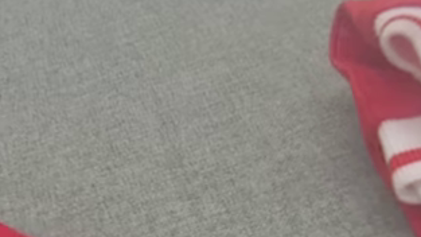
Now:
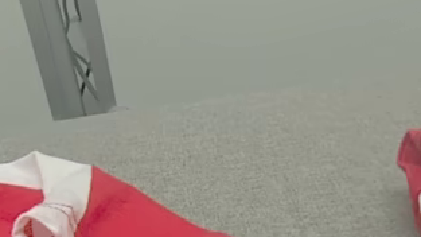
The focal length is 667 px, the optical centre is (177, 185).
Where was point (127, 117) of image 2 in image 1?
out of view
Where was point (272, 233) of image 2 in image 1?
[145, 217]
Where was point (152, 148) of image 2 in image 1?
out of view
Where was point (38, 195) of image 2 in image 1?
out of view
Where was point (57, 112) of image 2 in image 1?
out of view
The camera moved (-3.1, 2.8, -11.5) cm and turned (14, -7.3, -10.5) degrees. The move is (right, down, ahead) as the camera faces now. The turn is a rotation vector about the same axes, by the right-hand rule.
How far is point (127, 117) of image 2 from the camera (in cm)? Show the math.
Same point in image 1: out of view, so can't triangulate
Depth by eye ≈ 40.9 cm
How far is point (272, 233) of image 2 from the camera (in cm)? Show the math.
Same point in image 1: (145, 217)
Lens distortion: small
With the camera's turn undone = (145, 217) rotated by (-14, 7.3, 10.5) degrees = (210, 386)
Shift in y = 386 - 233 = 153 px
Pixels from centre = 386 - 185 = 201 px
Depth = (focal length · move down - pixels from centre · move ahead) / shift = (667 · 2.8 - 201 · (-11.5)) / 153 = (1867.6 - (-2311.5)) / 153 = 4179.1 / 153 = 27.3 cm
